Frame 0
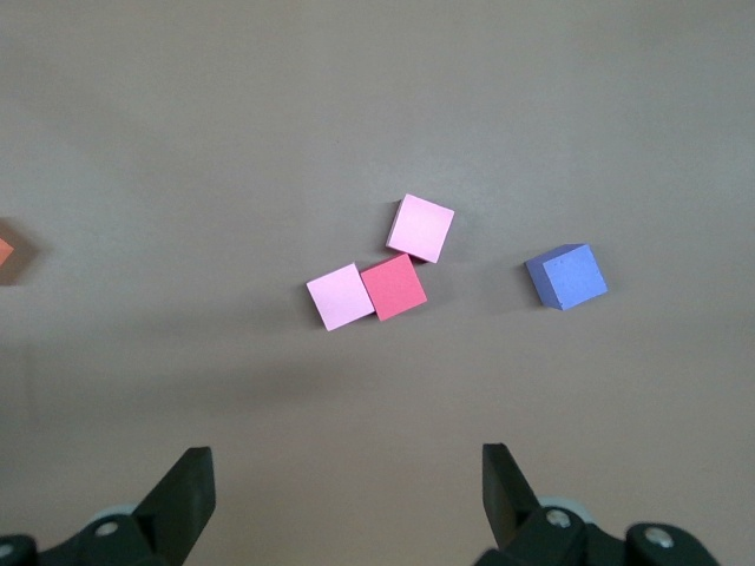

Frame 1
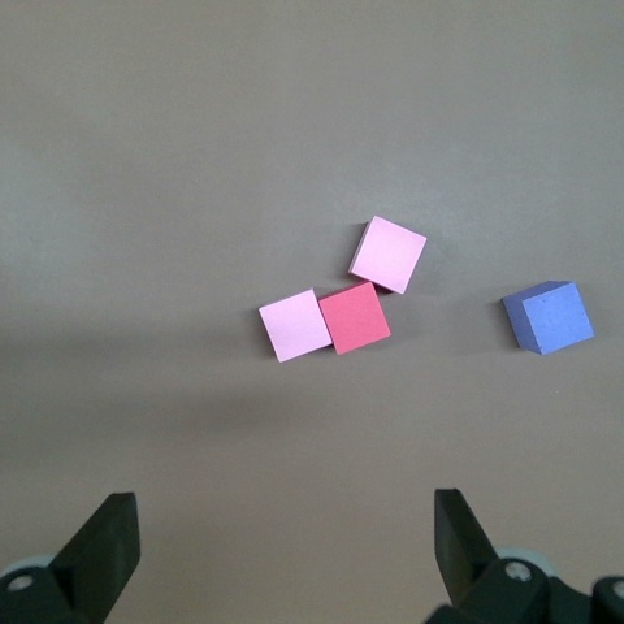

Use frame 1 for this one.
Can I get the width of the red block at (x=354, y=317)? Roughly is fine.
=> around 6 centimeters
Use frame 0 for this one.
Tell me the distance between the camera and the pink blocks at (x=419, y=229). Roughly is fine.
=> around 51 centimeters
